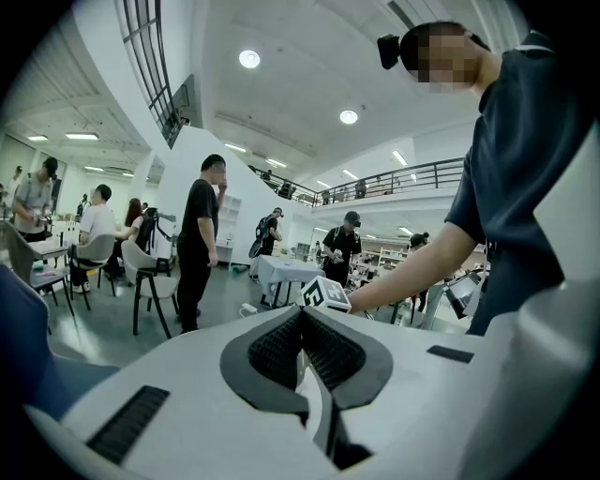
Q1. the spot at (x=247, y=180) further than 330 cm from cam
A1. Yes

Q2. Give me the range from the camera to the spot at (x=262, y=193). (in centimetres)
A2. I'd say 462.9 cm.

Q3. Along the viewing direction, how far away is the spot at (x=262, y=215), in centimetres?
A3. It's roughly 475.9 cm from the lens.

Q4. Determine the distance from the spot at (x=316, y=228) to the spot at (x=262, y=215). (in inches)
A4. Estimated: 162.3 in.

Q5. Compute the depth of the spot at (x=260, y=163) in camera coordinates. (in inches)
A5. Depth: 351.6 in.

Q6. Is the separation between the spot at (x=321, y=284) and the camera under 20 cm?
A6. No

